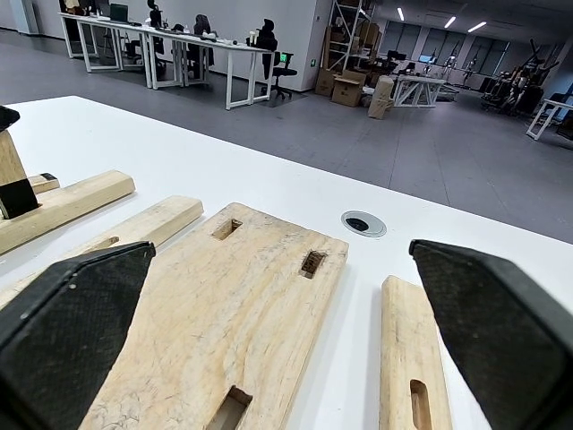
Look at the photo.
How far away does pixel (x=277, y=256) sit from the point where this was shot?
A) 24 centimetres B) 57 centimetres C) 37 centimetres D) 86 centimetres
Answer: A
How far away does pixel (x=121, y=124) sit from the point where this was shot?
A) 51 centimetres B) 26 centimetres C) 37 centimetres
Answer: A
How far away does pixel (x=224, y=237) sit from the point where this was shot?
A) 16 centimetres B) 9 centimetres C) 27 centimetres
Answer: C
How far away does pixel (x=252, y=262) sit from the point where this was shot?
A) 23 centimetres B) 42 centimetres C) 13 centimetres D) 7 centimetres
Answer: A
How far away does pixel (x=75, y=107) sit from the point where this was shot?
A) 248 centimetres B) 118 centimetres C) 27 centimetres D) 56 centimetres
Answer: D
